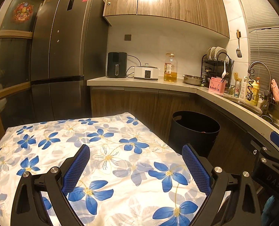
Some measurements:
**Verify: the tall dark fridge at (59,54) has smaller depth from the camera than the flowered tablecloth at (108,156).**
No.

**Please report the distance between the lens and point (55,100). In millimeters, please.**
About 868 mm.

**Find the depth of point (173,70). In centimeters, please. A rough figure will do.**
Approximately 123 cm.

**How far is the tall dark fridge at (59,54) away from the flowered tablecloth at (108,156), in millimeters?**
Just about 954 mm.

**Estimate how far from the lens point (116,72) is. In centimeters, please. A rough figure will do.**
Around 117 cm.

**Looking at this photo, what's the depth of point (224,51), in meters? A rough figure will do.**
Close to 0.91 m.

